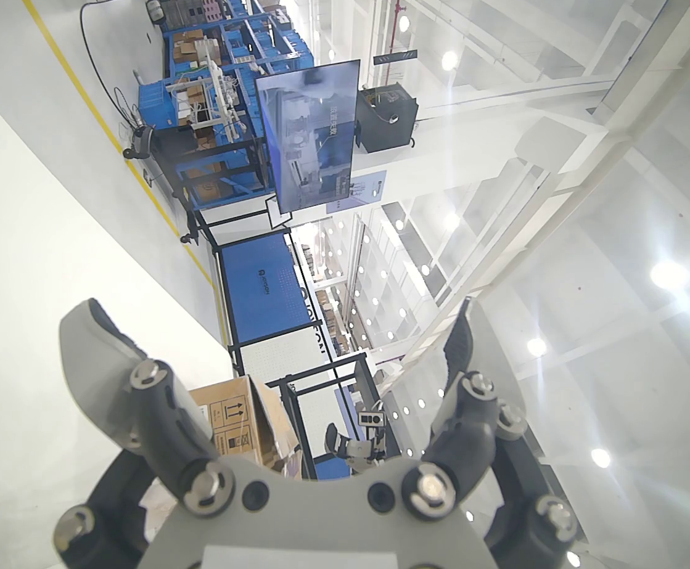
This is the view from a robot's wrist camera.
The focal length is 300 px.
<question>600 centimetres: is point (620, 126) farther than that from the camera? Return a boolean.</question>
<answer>false</answer>
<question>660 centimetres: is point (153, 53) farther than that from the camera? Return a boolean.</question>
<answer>false</answer>
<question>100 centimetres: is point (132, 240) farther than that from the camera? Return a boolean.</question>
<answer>true</answer>
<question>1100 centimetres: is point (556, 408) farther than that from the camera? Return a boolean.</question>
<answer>false</answer>
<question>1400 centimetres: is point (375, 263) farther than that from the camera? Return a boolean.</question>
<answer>false</answer>
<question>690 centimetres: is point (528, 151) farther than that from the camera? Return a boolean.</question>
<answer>false</answer>
